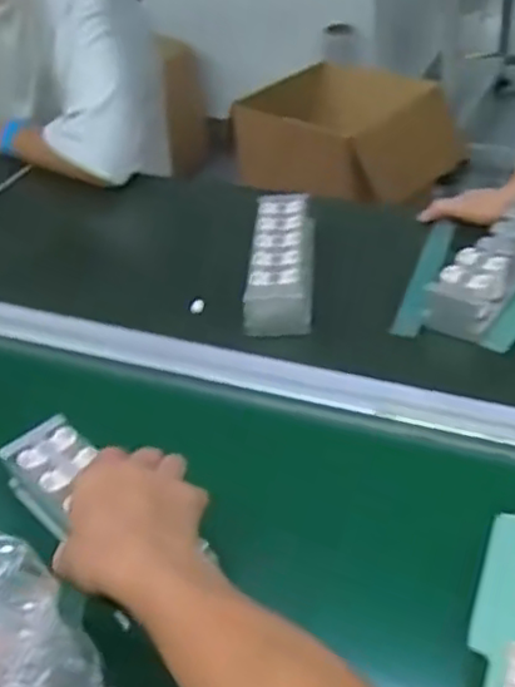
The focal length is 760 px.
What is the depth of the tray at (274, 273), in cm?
75.9
